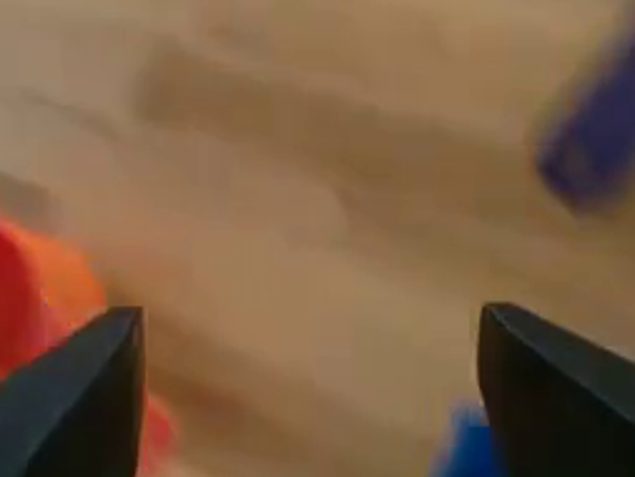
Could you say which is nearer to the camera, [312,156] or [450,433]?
[450,433]

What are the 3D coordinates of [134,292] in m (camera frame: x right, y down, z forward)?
(-0.081, 0.024, 0.355)

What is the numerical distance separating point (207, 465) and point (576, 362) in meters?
0.263

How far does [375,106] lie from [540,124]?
6.4 cm

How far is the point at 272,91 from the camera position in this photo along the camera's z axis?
1.133 feet

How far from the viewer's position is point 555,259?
0.965ft

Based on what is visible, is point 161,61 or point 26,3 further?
point 26,3

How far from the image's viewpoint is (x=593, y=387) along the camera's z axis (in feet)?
0.270

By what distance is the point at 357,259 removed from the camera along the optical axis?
32.0cm

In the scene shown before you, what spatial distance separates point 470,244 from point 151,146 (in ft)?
0.492

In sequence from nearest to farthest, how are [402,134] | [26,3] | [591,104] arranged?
[591,104] < [402,134] < [26,3]

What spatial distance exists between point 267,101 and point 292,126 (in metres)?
0.017

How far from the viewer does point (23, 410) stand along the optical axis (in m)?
0.071

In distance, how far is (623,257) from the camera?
28.6 centimetres

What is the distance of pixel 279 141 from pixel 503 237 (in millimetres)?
100

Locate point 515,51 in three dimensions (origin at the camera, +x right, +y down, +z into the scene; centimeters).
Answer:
(7.4, -7.1, 31.0)

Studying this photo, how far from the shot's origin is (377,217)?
0.320 metres

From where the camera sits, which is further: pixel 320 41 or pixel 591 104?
pixel 320 41

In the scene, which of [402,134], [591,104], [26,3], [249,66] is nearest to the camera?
[591,104]

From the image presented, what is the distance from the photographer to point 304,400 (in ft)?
1.048

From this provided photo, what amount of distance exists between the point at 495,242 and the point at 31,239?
0.600 feet

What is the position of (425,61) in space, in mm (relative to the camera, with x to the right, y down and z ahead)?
(42, -70, 322)

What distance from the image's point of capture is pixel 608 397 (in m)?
0.080
